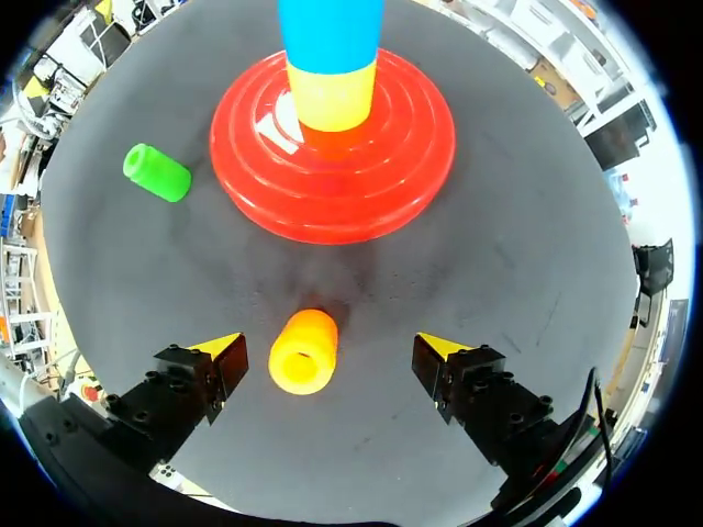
1. How far away does the spot at (437,278) sit from the point where this was shot?
13.5 cm
2. Estimate the distance between the camera and the spot at (179,169).
12.8 cm
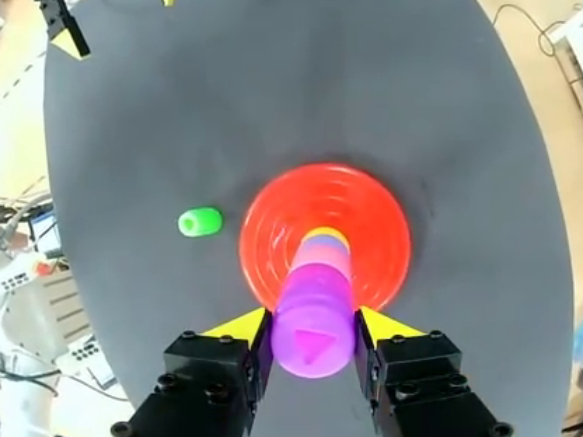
3. How far away does the spot at (152,7) sit from the point where this was shot?
31.5 cm
4. Estimate the distance between the camera and the spot at (346,116).
28.9 cm
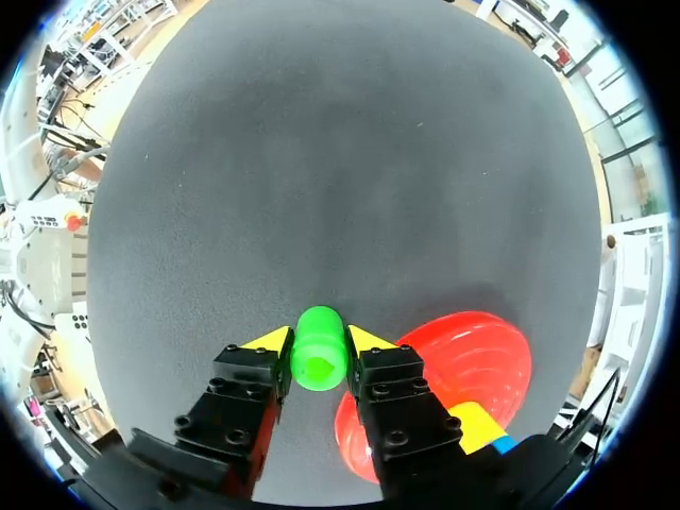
5. How far away does the spot at (261,151) sit from the point where this was shot?
13.4 cm
6. Estimate the distance between the camera and the spot at (369,320).
12.8 cm
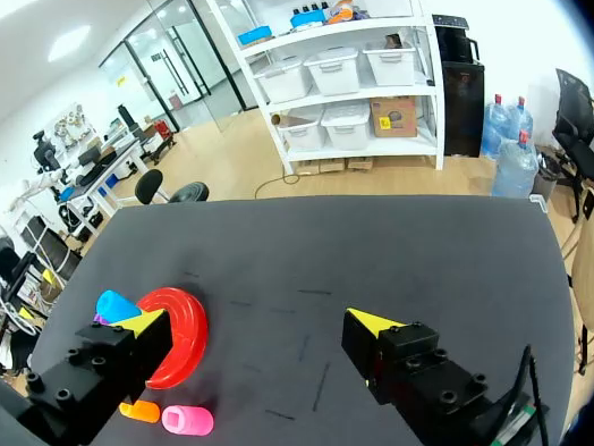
7. How far away does the spot at (390,303) sit from the point where this was shot?
25.6 cm
8. Estimate the distance between the camera and the spot at (176,345).
26.3 cm
